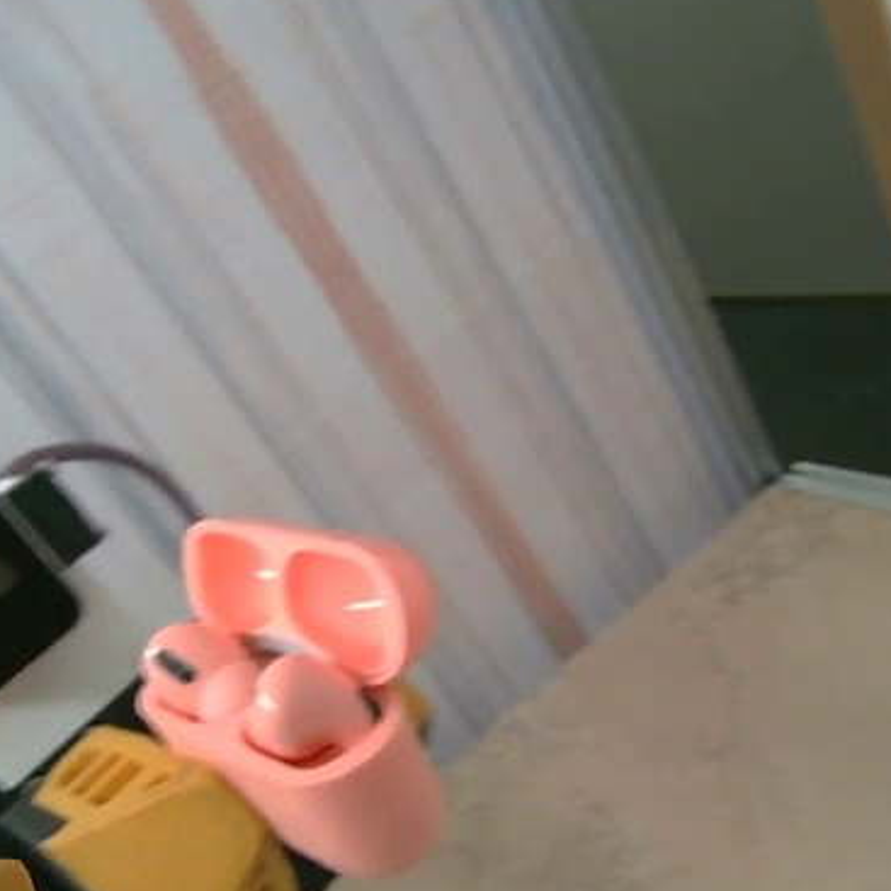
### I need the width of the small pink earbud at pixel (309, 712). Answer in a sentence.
Edge to edge, the small pink earbud at pixel (309, 712) spans 0.017 meters.

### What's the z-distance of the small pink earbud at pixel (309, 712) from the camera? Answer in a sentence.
The camera is separated from the small pink earbud at pixel (309, 712) by 0.135 meters.

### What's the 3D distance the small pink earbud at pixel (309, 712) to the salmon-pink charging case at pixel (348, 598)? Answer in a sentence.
As the crow flies, the small pink earbud at pixel (309, 712) to the salmon-pink charging case at pixel (348, 598) is 0.018 meters.

